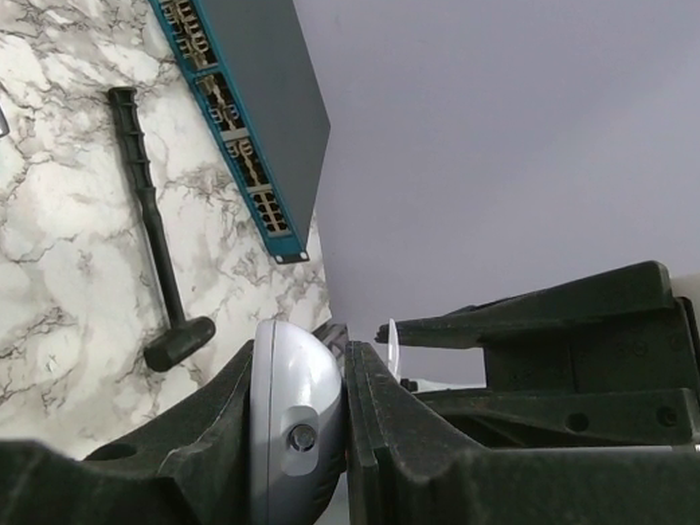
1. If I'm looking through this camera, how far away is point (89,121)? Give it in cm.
Maybe 35.0 centimeters.
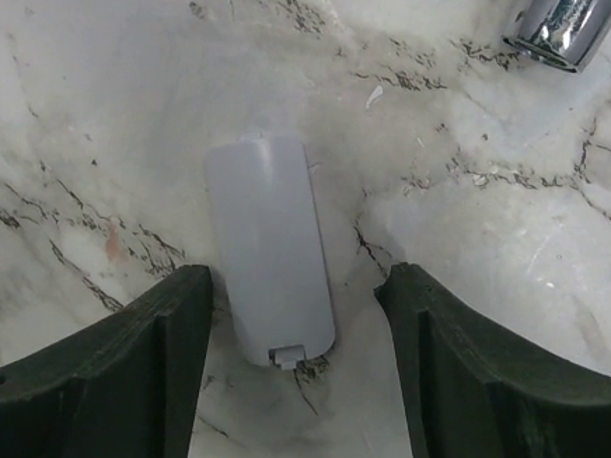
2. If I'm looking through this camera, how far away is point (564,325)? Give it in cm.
Maybe 15.1 centimeters.
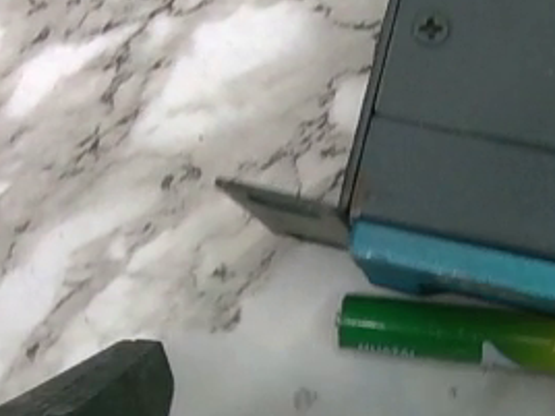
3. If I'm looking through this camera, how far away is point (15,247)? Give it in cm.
Maybe 17.3 centimeters.
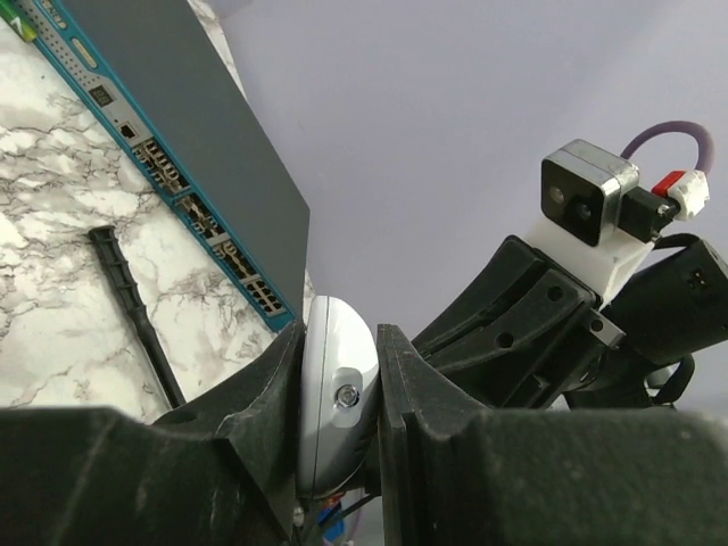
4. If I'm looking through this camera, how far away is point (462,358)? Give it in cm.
Maybe 21.4 centimeters.
